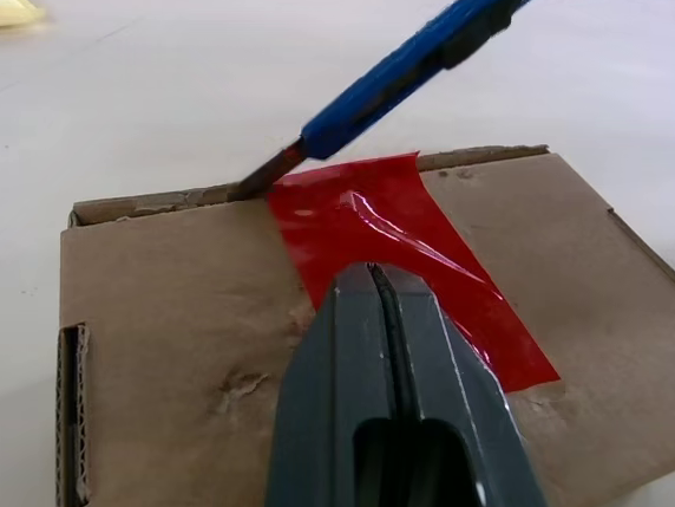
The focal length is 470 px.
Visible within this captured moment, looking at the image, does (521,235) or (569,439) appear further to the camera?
(521,235)

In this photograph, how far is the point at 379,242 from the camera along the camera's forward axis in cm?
12.3

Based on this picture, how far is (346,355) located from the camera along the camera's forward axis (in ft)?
0.21

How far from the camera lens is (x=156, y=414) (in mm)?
88

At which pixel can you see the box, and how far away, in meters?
(175, 357), 0.096 meters

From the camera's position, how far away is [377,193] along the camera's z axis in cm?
13.7

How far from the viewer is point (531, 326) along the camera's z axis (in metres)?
0.12

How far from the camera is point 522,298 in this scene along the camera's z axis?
0.401ft

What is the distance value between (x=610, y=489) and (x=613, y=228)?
86mm

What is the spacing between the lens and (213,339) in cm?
10.0

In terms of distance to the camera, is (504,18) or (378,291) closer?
(378,291)

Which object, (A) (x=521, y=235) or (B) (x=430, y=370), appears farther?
(A) (x=521, y=235)

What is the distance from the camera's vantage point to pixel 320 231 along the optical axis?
12.3cm

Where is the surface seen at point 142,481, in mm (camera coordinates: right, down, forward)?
(-34, 39, 79)

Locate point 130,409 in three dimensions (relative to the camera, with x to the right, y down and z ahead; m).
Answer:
(-0.039, 0.030, 0.088)

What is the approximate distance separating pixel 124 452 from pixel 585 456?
0.09 meters

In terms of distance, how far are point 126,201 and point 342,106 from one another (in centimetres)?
6.4

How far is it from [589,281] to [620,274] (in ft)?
0.04
